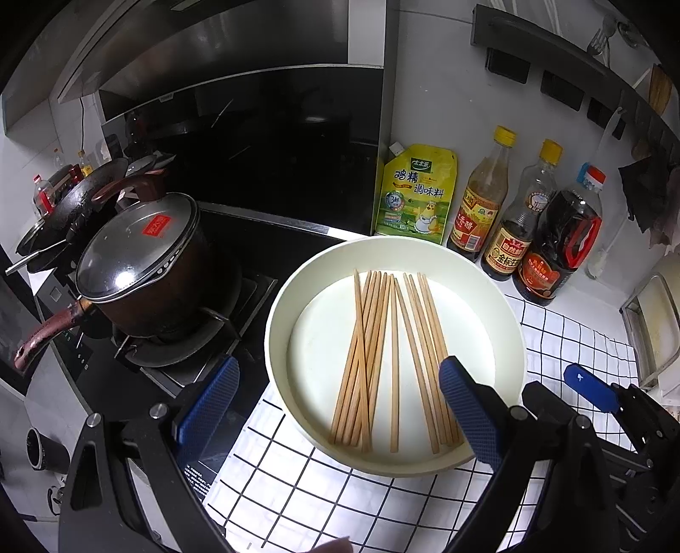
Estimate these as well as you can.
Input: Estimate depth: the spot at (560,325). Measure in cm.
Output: 31.6 cm
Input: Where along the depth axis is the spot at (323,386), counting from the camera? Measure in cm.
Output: 26.8 cm
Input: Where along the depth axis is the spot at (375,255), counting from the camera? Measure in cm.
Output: 35.5 cm
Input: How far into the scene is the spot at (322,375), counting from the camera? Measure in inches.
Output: 10.9 in
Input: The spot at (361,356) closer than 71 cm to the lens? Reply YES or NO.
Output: YES
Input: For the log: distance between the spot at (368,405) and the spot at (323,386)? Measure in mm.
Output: 53 mm
